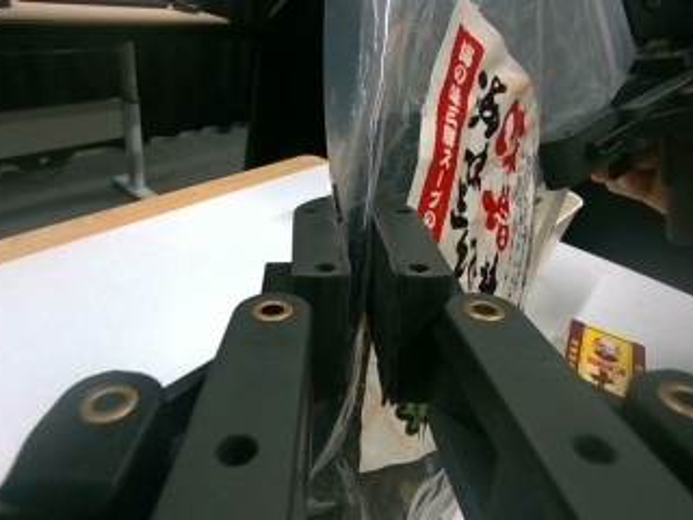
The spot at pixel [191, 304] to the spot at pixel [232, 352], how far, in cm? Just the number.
34.6
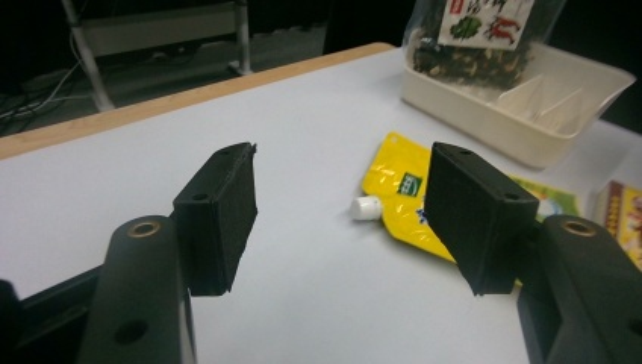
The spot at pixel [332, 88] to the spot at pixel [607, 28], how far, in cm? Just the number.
44.1
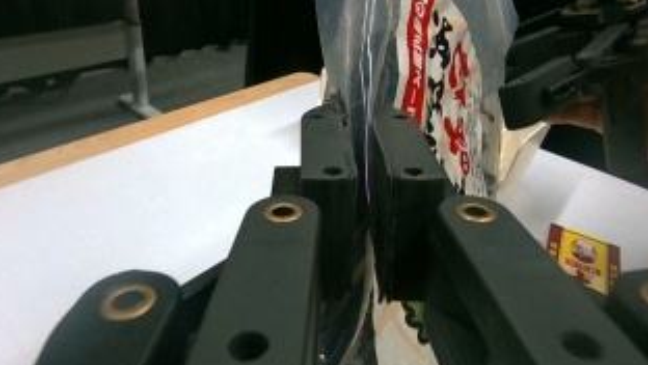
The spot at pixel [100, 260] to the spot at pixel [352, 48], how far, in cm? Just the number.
31.4
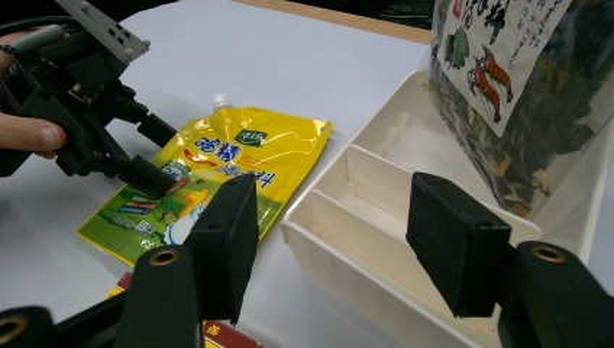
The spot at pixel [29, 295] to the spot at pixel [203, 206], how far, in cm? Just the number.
15.1
